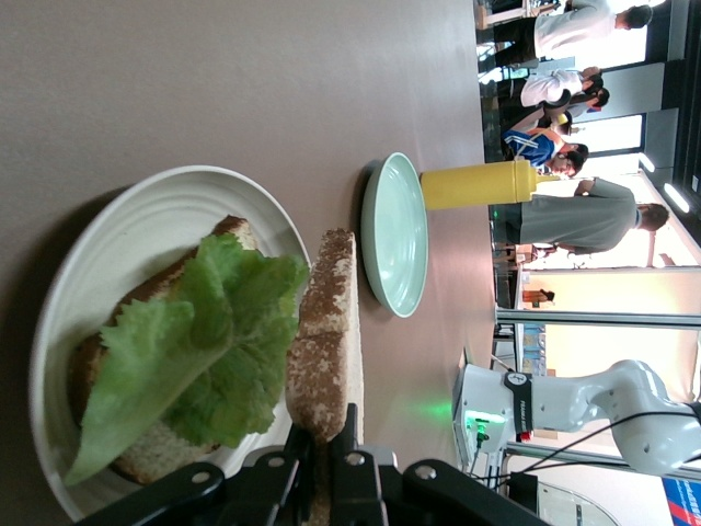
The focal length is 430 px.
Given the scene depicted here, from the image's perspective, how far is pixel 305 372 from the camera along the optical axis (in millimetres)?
138

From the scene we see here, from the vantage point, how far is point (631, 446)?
77.7 cm

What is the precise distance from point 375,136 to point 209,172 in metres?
0.329

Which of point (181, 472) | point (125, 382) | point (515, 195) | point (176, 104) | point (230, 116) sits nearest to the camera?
point (181, 472)

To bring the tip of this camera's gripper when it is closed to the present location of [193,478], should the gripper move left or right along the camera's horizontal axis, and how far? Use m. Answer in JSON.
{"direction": "left", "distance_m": 0.031}

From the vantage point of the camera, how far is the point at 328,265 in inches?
7.33

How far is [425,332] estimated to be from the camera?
718mm

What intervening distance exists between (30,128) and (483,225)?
4.412 feet

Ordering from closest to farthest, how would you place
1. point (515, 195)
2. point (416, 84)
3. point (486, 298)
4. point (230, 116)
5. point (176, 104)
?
1. point (176, 104)
2. point (230, 116)
3. point (515, 195)
4. point (416, 84)
5. point (486, 298)

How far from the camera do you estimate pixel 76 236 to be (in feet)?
0.622

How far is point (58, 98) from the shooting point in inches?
7.24

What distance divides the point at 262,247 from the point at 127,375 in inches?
5.80

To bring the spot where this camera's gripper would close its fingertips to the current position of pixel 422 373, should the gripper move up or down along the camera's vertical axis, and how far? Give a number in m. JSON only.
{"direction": "down", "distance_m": 0.109}

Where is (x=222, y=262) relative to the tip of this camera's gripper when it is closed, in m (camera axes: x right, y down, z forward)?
(-0.059, -0.065, 0.061)

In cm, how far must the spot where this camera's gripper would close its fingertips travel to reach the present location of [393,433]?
42.9

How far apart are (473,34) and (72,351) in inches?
57.66

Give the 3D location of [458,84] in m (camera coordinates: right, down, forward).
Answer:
(0.262, -0.459, 1.061)

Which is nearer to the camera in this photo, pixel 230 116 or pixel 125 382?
pixel 125 382

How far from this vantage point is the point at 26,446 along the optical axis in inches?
6.69

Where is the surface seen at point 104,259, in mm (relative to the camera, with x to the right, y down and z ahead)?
(-114, -4, 192)

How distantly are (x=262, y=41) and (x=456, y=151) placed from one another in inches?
30.00

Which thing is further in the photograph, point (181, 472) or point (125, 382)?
point (125, 382)

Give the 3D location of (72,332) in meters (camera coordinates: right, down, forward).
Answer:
(-0.120, 0.028, 0.180)

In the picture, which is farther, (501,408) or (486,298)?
(486,298)

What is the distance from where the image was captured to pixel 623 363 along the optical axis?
93.5 centimetres

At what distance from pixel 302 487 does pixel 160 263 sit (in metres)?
0.150

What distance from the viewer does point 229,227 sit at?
26.1 cm
